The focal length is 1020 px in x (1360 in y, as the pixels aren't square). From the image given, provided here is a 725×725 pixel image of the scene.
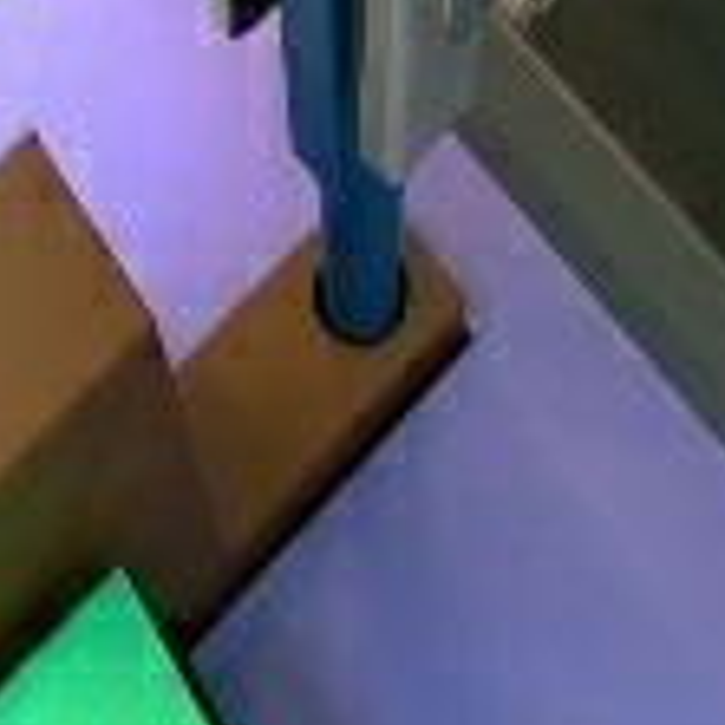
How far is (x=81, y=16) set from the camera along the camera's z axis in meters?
0.242

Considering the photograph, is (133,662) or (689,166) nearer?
(133,662)

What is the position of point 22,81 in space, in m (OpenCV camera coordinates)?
(-0.081, -0.050, 0.236)

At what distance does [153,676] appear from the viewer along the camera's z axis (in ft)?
0.449

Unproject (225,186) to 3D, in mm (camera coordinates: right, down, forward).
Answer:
(-31, -30, 225)

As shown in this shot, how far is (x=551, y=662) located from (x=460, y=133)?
13.6cm

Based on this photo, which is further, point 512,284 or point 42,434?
point 512,284

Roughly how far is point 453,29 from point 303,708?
10.5 cm

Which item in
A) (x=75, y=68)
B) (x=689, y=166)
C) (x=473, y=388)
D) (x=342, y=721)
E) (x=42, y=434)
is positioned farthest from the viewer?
(x=689, y=166)

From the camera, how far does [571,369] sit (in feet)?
0.689

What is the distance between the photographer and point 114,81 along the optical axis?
235 mm

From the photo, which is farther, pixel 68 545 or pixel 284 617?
pixel 284 617

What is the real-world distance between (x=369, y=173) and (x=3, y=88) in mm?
116

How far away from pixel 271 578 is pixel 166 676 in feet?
0.198

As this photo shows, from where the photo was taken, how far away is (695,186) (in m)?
0.276

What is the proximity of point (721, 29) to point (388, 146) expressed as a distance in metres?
0.152

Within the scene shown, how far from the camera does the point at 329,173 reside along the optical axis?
0.162 meters

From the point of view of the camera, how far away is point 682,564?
0.647 ft

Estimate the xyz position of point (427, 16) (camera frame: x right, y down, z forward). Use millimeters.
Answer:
(8, -31, 122)

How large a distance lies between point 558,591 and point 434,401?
3.6cm

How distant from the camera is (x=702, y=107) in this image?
267 millimetres

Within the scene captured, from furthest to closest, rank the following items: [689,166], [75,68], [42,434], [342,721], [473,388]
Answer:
[689,166] → [75,68] → [473,388] → [342,721] → [42,434]

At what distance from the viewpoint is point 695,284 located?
0.276m
